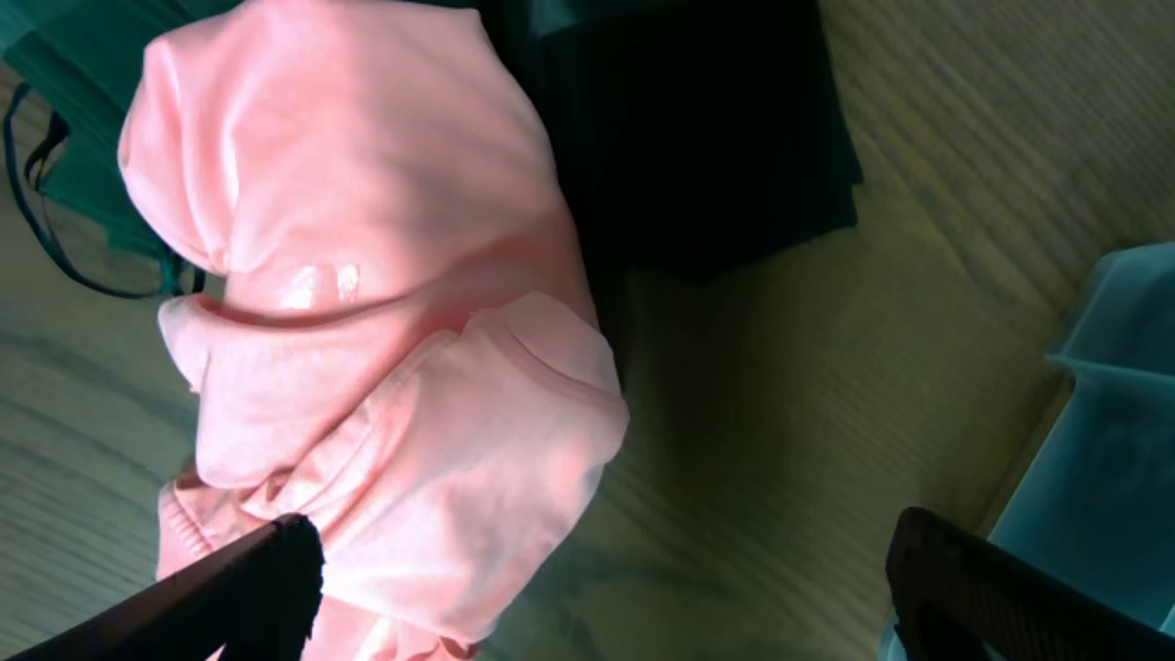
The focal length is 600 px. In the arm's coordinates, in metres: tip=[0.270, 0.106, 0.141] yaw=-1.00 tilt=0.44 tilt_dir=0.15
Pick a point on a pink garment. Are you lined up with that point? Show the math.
Pink garment: at (397, 368)
Where the gripper would land: (536, 433)
Error right in the picture ≈ -0.039 m
Error up in the picture ≈ 0.019 m
Picture right, in the arm's axes = (cos(yaw), sin(yaw)) = (cos(-1.00), sin(-1.00)) = (0.540, -0.841)
Picture up, in the arm's axes = (-sin(yaw), cos(yaw)) = (0.841, 0.540)
Move = error right × picture right + error up × picture up = -0.039 × (0.540, -0.841) + 0.019 × (0.841, 0.540) = (-0.005, 0.043) m
Goal = tip + move = (0.270, 0.106) + (-0.005, 0.043) = (0.265, 0.149) m
Distance to move = √((-0.005)² + 0.043²) = 0.043 m
Lined up (within 0.02 m)? 0.043 ≥ 0.02, so no
